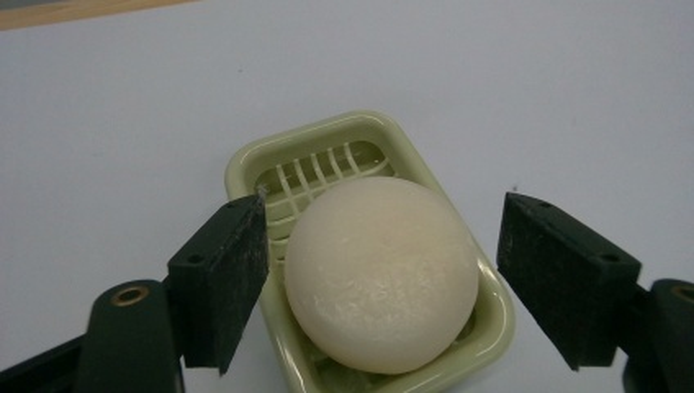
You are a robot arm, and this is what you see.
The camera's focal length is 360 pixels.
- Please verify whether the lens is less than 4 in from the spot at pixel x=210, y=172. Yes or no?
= No.
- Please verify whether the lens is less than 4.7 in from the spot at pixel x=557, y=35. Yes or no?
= No.
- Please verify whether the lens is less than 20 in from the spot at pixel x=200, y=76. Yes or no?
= Yes.
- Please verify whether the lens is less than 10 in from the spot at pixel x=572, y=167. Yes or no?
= Yes.
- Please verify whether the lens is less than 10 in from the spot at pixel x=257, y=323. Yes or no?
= Yes.
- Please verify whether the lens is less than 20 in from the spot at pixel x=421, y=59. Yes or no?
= Yes.
